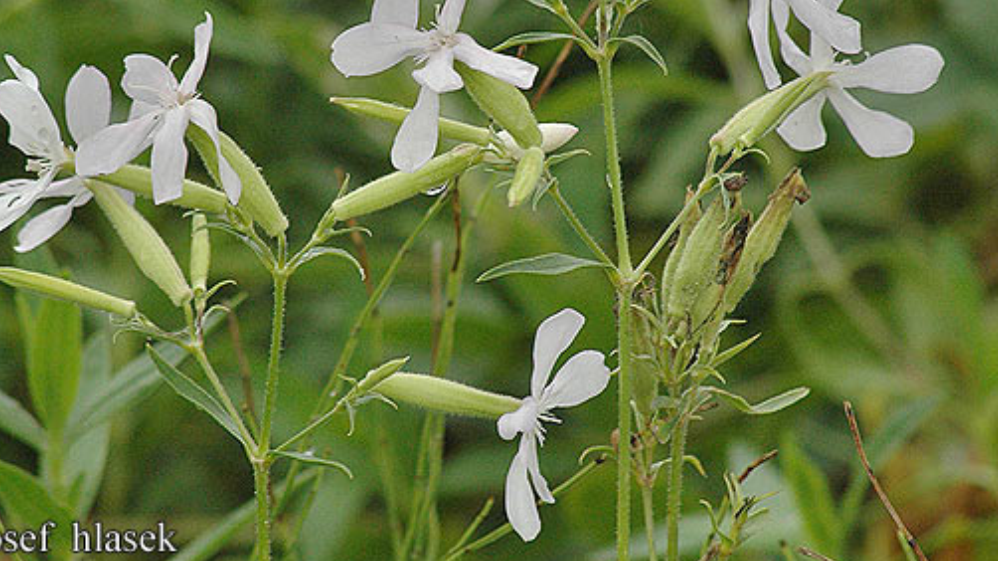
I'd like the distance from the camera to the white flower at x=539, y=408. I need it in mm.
Approx. 293 mm
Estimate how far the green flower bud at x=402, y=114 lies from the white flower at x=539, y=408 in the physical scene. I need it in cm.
Approx. 4.3 cm
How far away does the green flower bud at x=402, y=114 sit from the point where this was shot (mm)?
Approx. 298 mm
